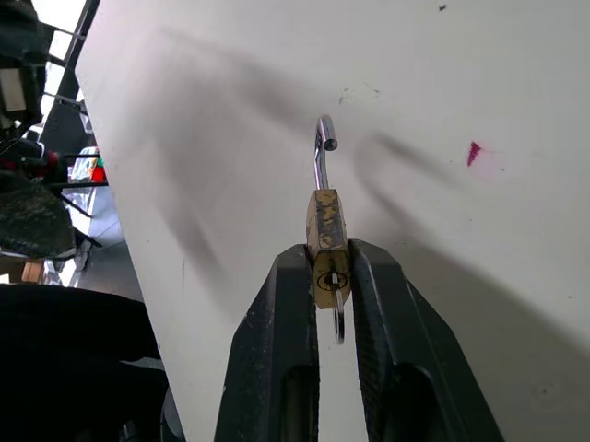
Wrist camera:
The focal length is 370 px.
Report the depth value at the brass padlock near 327,241. Give it in m. Just the number.
Answer: 0.091
I'd like to know the distance between the brass padlock near 327,241 and the spot at pixel 303,66. Give it in m. Just the number.
Answer: 0.098
Tell me the distance from the viewpoint to the spot at pixel 176,230. Give it in m. Just the number.
Answer: 0.206
If you measured from the camera, how much farther would the spot at pixel 210,65 be than the spot at pixel 379,124? Give it in m. Just the number.
Answer: 0.096
What's the additional depth of the spot at pixel 202,223 compared with the spot at pixel 422,321? Give it in m. Just the number.
Answer: 0.121
how far behind the spot at pixel 319,240, depth-wise, is the spot at pixel 303,66? Give it in m. Just the number.
Answer: 0.066
The spot at pixel 210,65 from the spot at pixel 202,223, distance? Give it in m. Just the number.
Answer: 0.101
